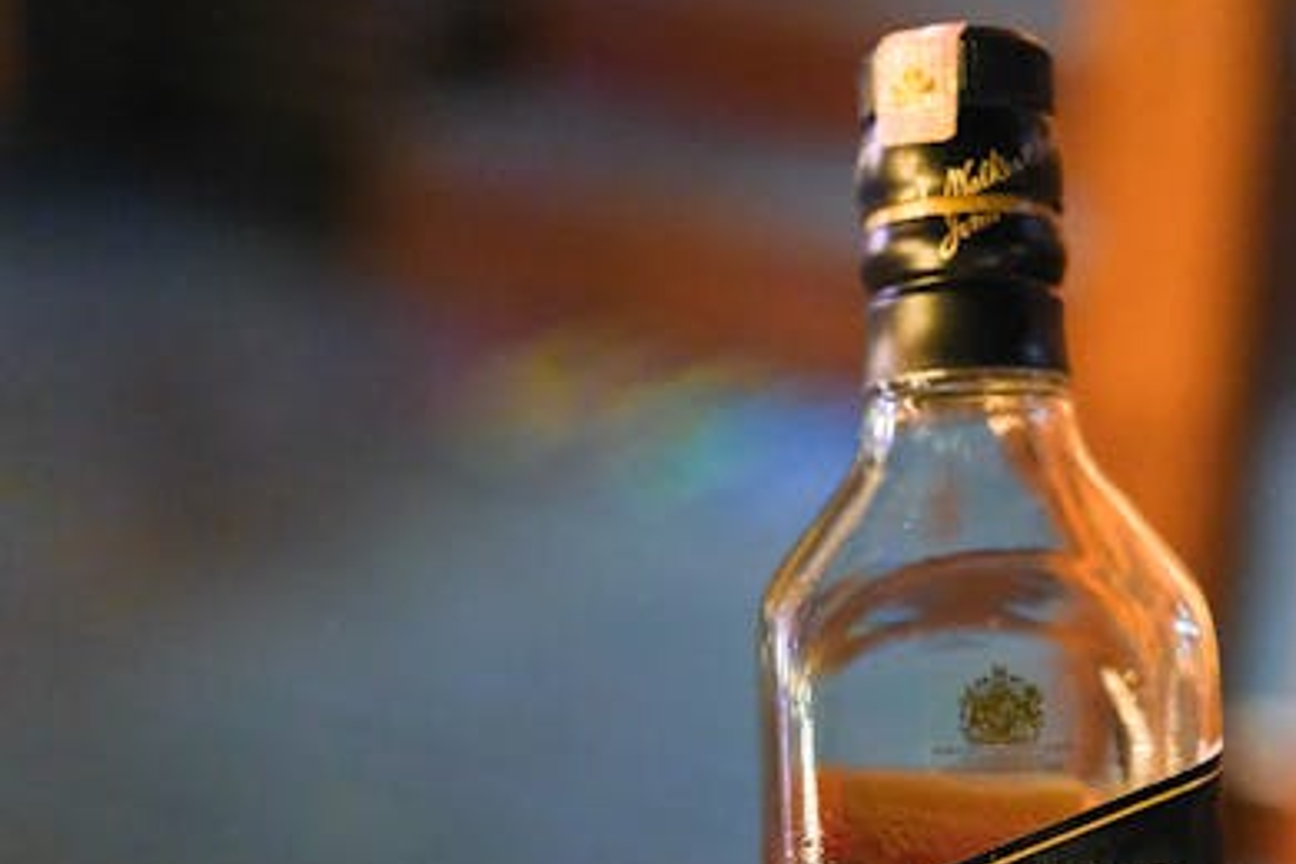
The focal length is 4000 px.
> Actual length of the black foil seal @ column 962, row 201, please. Round it. Say it as you would aloud.
five centimetres
> What's the minimum gripper opening that fits around the black foil seal @ column 962, row 201? Round it. Say it as you would aloud.
three centimetres
> What distance separates the bottle neck @ column 965, row 330 from the black foil seal @ column 962, row 201? Round it. Say it as you would aloud.
two centimetres
> What's the range from the camera to the whisky bottle @ column 991, row 812? Round it. Say it as you would aloud.
sixty-eight centimetres
